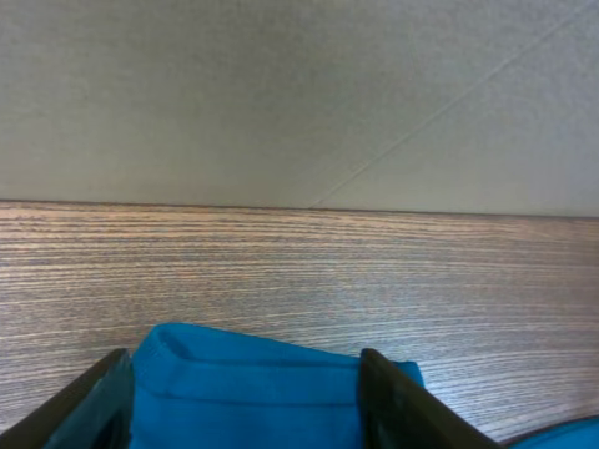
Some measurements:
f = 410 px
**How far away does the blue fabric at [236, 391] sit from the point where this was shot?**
19.0 cm

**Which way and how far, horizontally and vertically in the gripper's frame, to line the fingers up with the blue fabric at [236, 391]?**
0.5 cm to the left, 8.1 cm down

